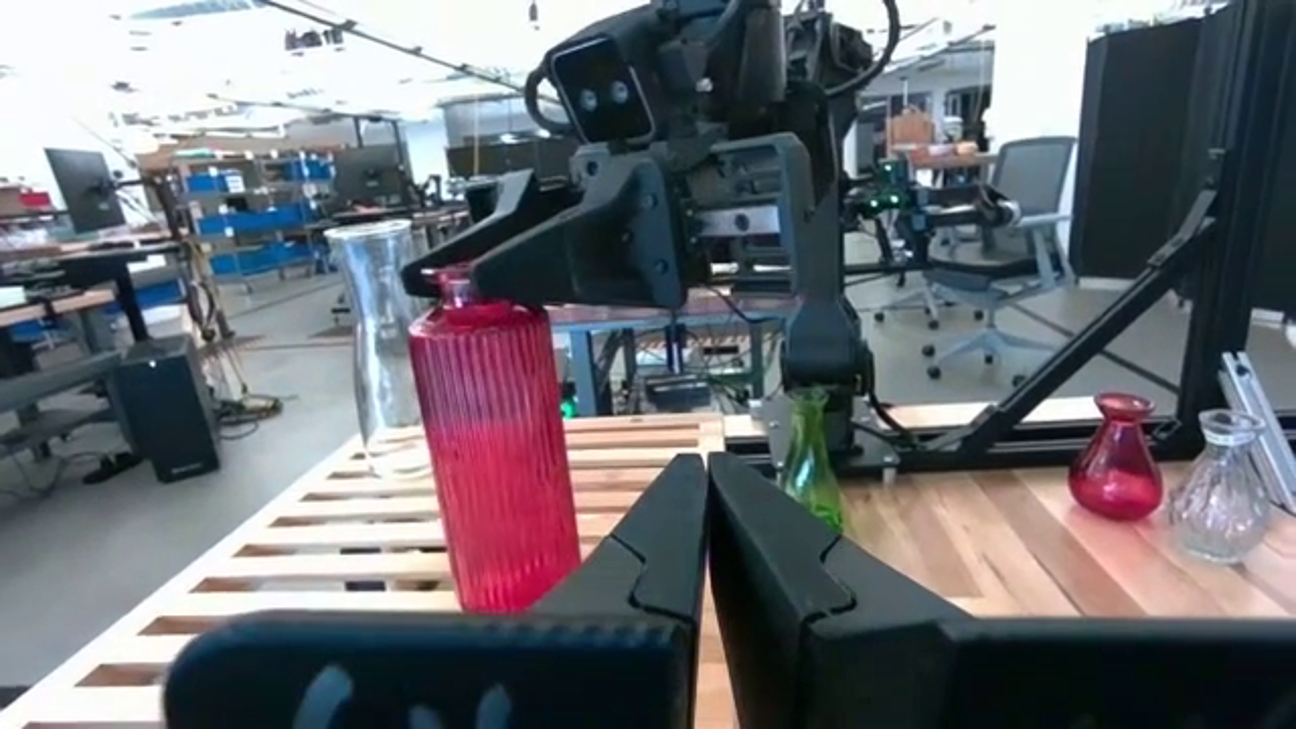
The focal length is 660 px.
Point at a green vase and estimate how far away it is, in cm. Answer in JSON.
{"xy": [806, 478], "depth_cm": 57.9}
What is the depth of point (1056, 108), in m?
4.244
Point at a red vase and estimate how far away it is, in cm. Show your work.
Location: (1114, 476)
Edge pixels: (1115, 393), (1115, 519)
Size in the image = 519 - 393 = 126 px
True size ~ 10.9 cm
Depth = focal length * true size / size in the image = 660 * 10.9 / 126 = 57.1 cm
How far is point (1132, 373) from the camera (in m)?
2.927
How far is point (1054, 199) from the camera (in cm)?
308.0
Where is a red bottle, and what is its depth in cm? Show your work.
Location: (478, 341)
Edge pixels: (431, 450), (562, 428)
Size in the image = sqrt((562 - 431)**2 + (450 - 428)**2) = 133 px
True size ~ 4.7 cm
Depth = focal length * true size / size in the image = 660 * 4.7 / 133 = 23.3 cm
